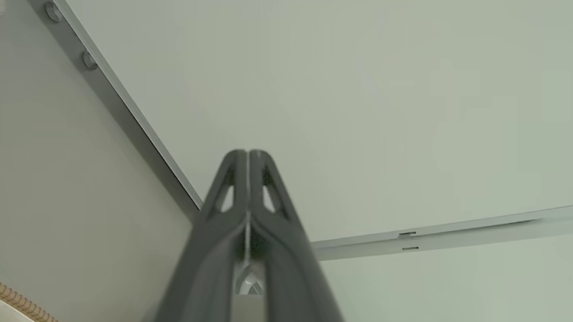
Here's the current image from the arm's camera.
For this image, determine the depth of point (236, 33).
0.588 m
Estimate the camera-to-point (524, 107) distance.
0.647 m
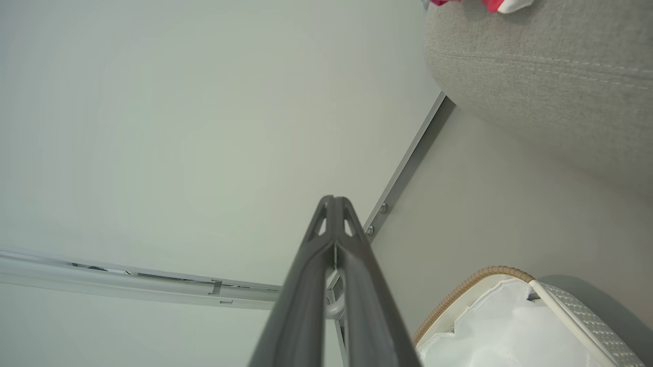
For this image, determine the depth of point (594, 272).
0.344 m
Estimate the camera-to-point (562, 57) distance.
0.160 m
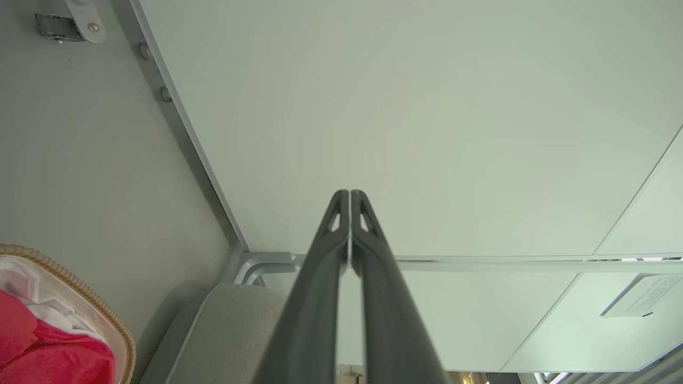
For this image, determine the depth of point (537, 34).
0.442 m
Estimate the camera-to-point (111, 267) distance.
0.493 m
